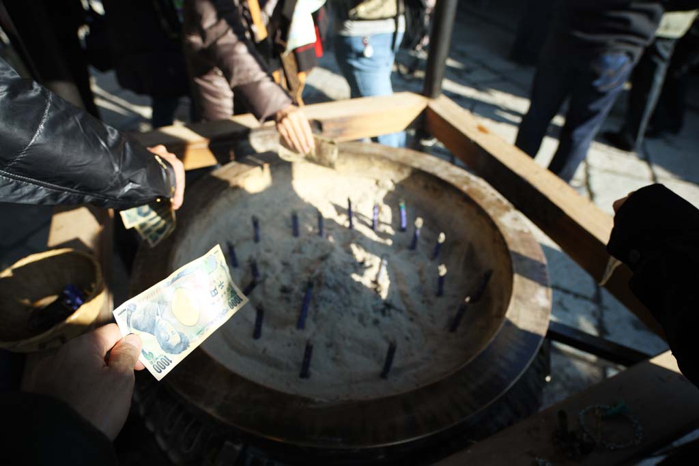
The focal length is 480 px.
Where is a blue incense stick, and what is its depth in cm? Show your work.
Pixel: (304, 307)
Opposite edges: (299, 329), (311, 282)
Size in pixels = √((311 − 299)² + (329 − 282)²) = 49 px
Physical size ≈ 9.0 cm
Depth = focal length × physical size ÷ size in pixels = 480 × 9.0 ÷ 49 = 88.2 cm
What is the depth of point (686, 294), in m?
0.529
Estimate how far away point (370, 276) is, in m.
0.982
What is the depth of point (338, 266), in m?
0.994
